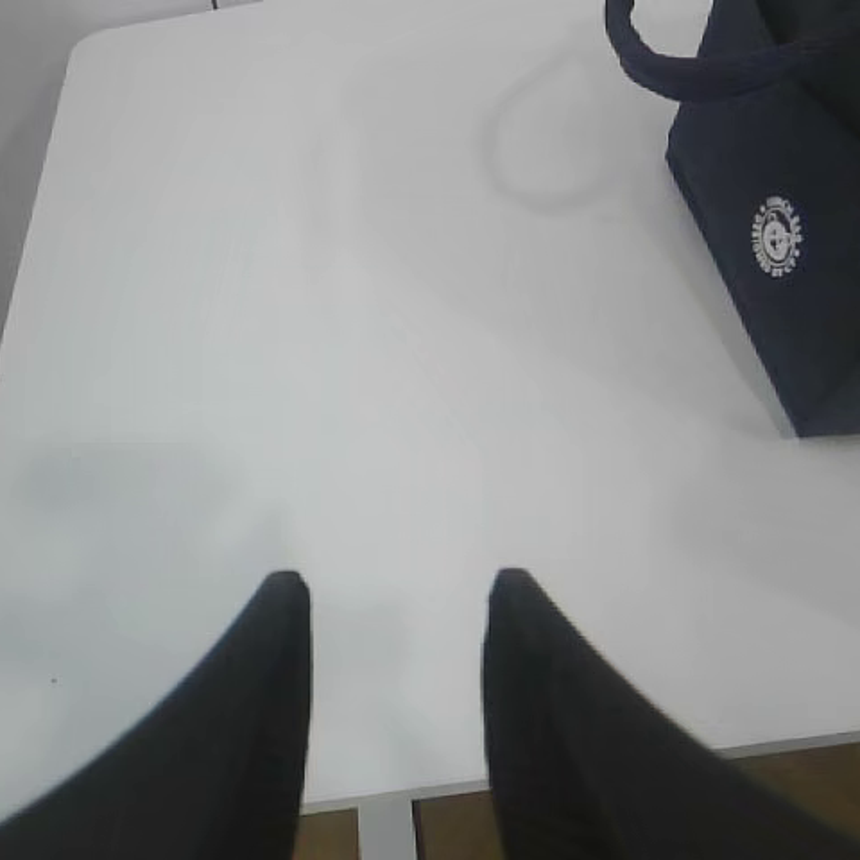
From the fingertips, how would one move along the gripper's axes to arrive at the lunch bag at (826, 215)?
Move the gripper 17.2 centimeters right, 1.8 centimeters up and 25.4 centimeters forward.
